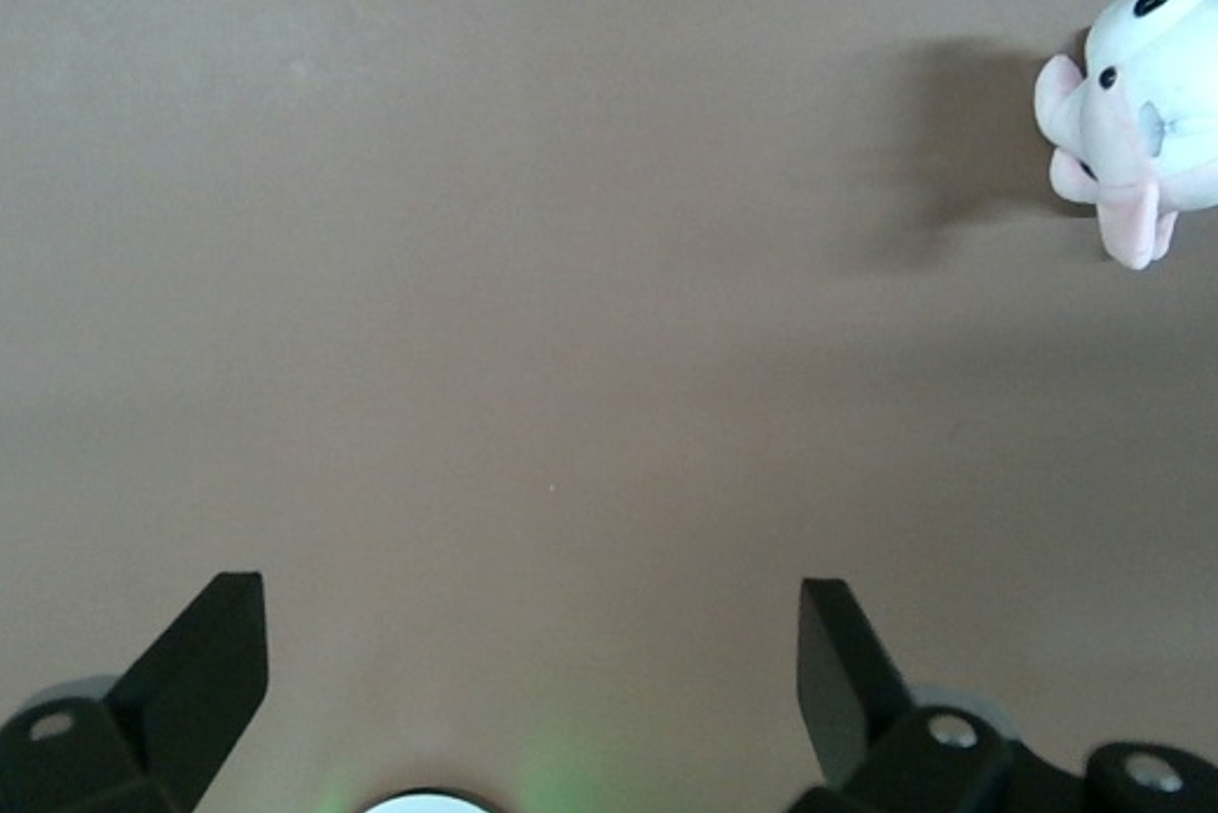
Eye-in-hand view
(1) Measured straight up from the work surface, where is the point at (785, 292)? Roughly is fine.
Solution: roughly 0 inches
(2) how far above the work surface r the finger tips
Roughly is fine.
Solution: roughly 17 inches
